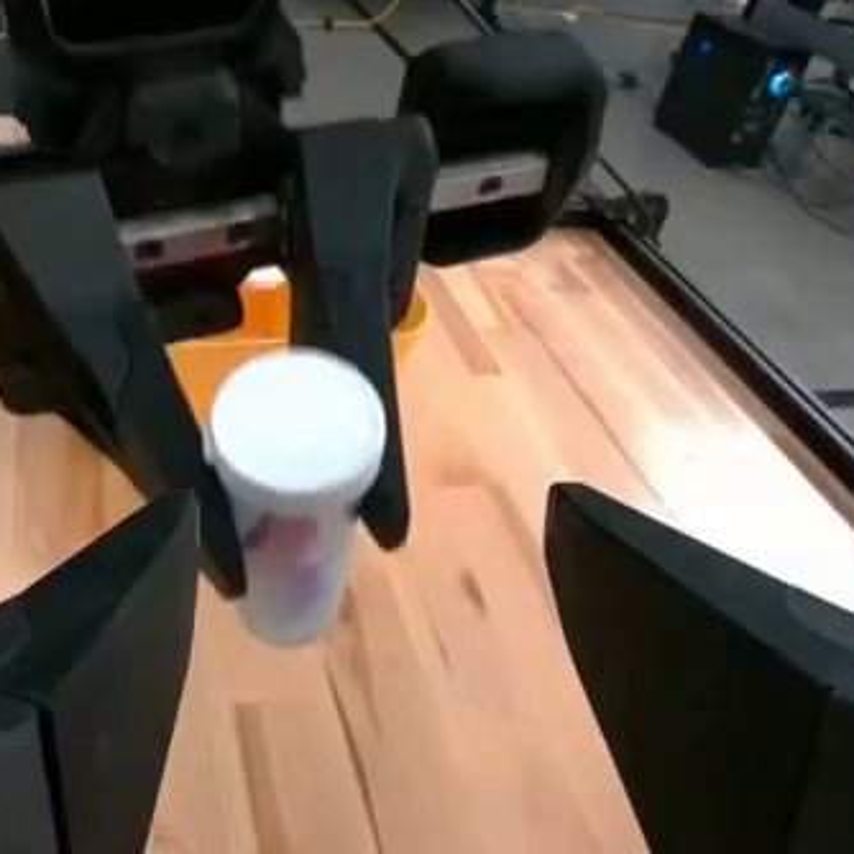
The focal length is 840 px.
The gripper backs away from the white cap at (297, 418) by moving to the right.
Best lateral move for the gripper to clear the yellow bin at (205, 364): right.
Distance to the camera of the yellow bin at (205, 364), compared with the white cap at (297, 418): farther.
